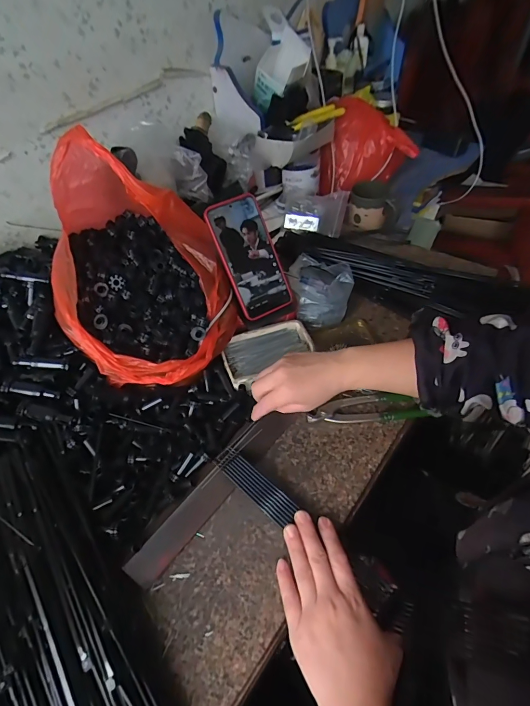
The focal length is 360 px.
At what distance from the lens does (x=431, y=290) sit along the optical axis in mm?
557

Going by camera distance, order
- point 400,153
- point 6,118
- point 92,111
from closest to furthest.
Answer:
1. point 6,118
2. point 92,111
3. point 400,153

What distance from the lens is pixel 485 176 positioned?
158.4 centimetres

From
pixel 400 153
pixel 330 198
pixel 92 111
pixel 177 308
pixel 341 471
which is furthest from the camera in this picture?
pixel 400 153

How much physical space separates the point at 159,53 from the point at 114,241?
43.4 cm

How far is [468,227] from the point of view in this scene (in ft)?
4.63

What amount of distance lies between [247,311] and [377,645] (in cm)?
39.3

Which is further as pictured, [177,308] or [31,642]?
[177,308]

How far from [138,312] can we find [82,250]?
0.12m

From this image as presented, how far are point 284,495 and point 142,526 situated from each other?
0.16 meters

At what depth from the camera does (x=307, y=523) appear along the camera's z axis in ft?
1.24

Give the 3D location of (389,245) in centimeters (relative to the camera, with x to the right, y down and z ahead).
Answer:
(24.5, -21.1, 70.5)

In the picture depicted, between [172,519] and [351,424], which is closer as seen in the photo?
[172,519]

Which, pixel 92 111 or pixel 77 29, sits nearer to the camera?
pixel 77 29

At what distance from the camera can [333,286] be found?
0.57 meters

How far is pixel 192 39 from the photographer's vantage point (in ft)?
2.26

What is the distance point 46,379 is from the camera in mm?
427

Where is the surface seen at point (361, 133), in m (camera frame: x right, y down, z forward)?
(0.224, -0.511, 0.831)

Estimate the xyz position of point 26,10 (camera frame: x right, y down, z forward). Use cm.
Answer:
(-32.9, -47.2, 49.2)

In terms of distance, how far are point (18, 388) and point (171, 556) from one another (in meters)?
0.26

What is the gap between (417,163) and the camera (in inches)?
40.38

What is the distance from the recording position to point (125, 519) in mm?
378

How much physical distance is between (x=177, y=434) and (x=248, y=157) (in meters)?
0.60
